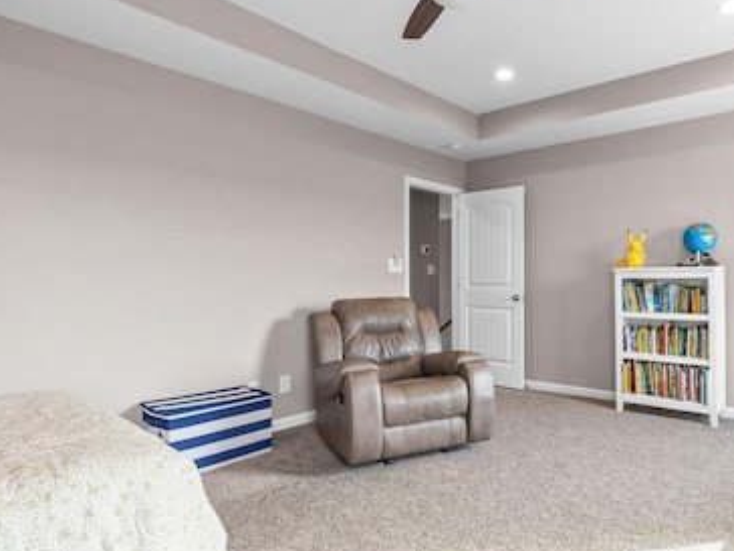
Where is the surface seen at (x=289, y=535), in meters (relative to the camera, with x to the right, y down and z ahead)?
(-0.29, 1.08, 2.29)

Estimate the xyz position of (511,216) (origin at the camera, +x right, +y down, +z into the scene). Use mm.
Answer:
(1409, -559, 4789)

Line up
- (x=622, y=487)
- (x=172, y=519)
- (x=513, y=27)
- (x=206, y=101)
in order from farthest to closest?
(x=206, y=101) > (x=513, y=27) > (x=622, y=487) > (x=172, y=519)

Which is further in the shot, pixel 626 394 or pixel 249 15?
pixel 626 394

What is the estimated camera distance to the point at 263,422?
11.0ft

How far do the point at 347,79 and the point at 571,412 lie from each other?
9.60ft

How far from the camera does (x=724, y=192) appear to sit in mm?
3417

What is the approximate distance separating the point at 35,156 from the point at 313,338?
180 centimetres

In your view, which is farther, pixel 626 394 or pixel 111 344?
pixel 626 394

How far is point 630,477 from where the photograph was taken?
2.54 metres

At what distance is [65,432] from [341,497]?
3.87 feet

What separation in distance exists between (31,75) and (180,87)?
72 cm

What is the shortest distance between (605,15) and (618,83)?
3.27ft

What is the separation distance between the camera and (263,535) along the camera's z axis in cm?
231

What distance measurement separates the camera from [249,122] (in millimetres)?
3720

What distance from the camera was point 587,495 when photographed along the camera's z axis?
239cm

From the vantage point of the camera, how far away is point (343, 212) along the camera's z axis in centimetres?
425

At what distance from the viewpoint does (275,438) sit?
366 cm

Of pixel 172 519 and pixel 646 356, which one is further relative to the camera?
pixel 646 356

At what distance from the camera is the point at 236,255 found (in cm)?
369

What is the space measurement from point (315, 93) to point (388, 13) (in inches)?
34.9

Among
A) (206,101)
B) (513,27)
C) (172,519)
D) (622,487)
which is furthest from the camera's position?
(206,101)

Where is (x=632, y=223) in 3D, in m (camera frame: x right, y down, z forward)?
(2.21, -0.44, 3.95)
